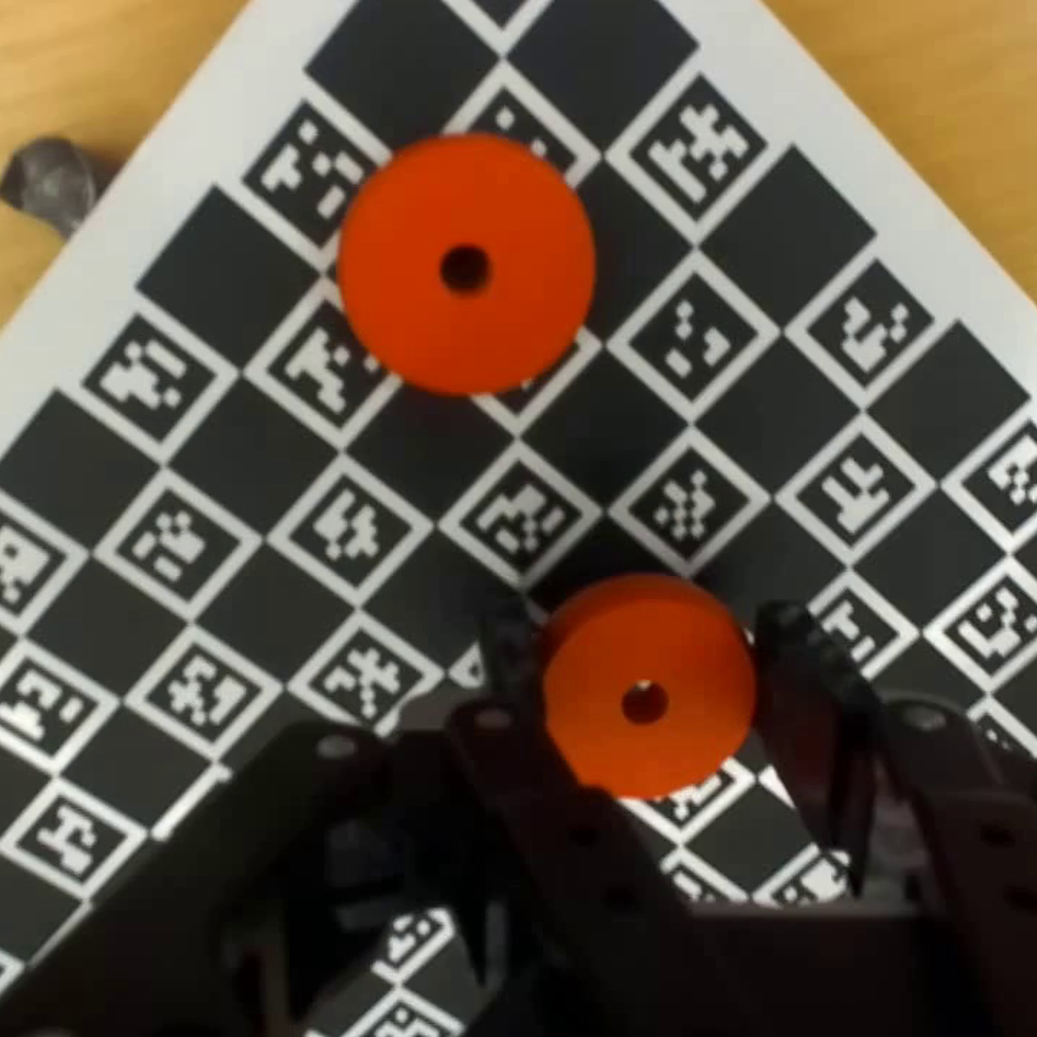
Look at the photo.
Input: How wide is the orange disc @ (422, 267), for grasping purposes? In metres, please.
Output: roughly 0.036 metres
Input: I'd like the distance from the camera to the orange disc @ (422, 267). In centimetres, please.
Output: roughly 14.8 centimetres
